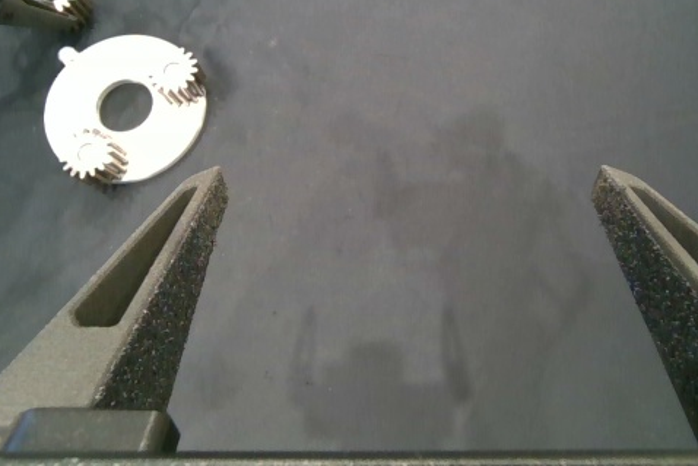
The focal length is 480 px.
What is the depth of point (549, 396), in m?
0.35
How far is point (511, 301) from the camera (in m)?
0.37
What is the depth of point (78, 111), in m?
0.41
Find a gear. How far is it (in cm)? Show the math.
Pixel: (94, 159)
Edges: (88, 177), (107, 136)
Span in pixels = √((107 - 88)² + (177 - 136)²) = 45 px
Real span ≈ 3.9 cm
Depth = focal length · real span / span in pixels = 480 · 3.9 / 45 = 41.6 cm
